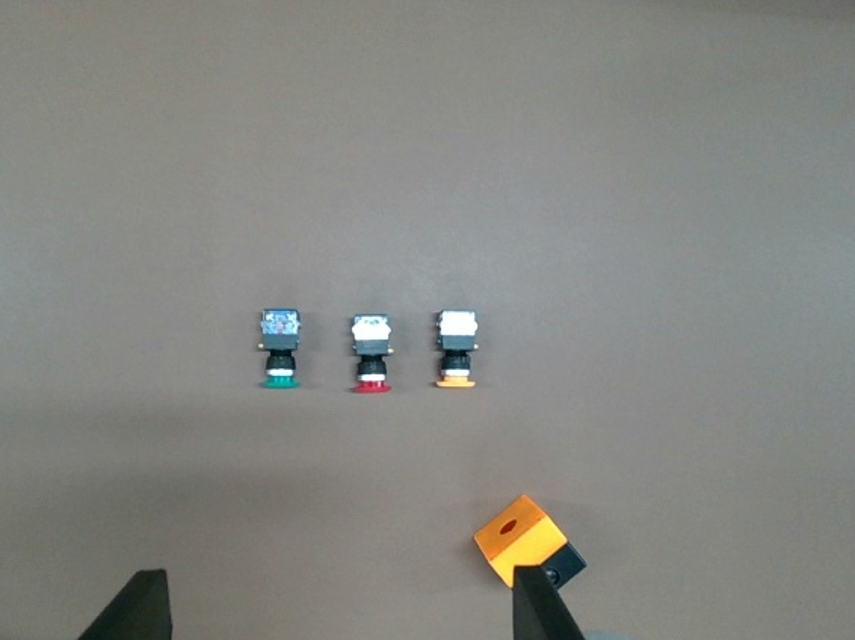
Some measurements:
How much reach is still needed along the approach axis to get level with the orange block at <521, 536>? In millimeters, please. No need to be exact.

Approx. 369 mm

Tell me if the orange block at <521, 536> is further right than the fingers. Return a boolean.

True

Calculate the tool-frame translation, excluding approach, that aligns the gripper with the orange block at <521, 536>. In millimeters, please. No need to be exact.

Right by 148 mm, then down by 146 mm

